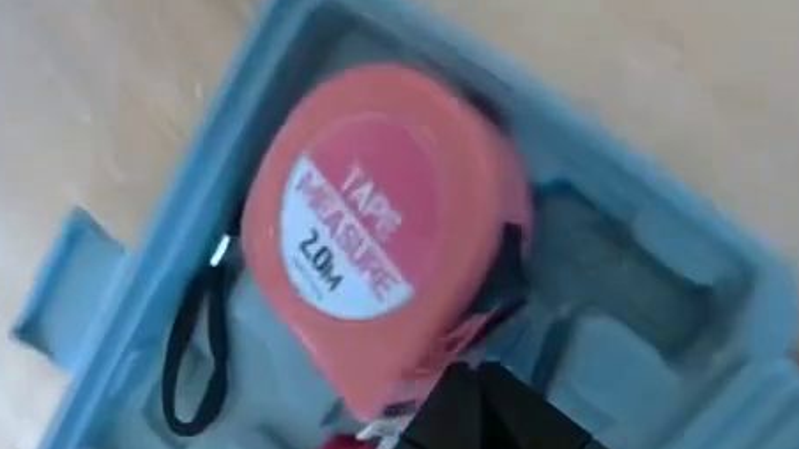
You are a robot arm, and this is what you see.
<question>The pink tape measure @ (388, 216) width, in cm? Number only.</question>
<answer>5.8</answer>
